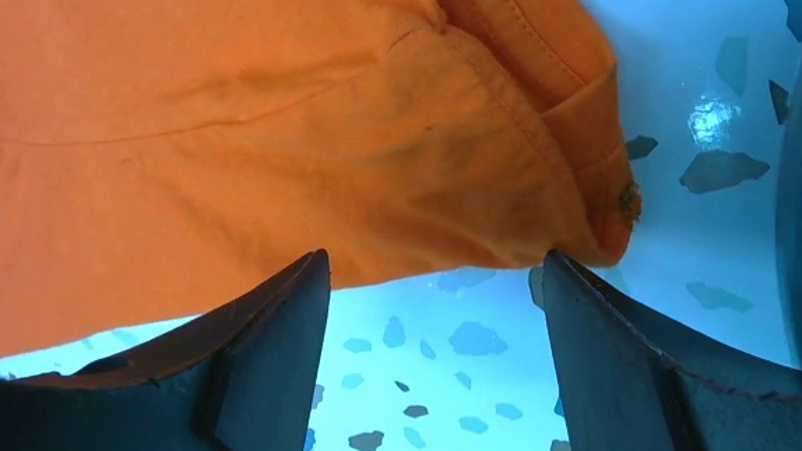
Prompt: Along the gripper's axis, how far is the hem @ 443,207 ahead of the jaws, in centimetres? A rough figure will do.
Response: 2 cm

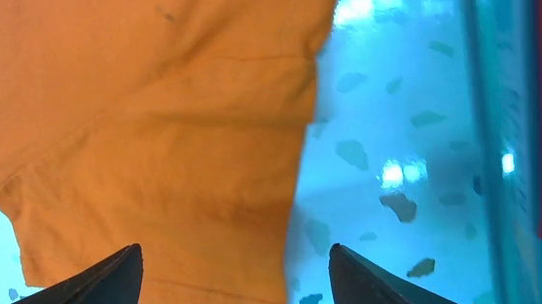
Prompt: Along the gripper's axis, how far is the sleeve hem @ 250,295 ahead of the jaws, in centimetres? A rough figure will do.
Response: 2 cm

